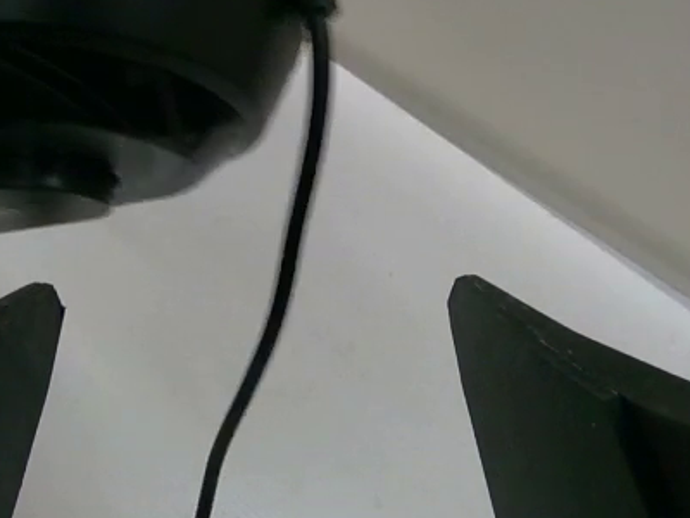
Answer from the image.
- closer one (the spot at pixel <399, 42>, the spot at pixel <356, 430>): spot at pixel <356, 430>
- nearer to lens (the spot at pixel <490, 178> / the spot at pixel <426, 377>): spot at pixel <426, 377>
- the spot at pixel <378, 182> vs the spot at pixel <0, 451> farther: spot at pixel <378, 182>
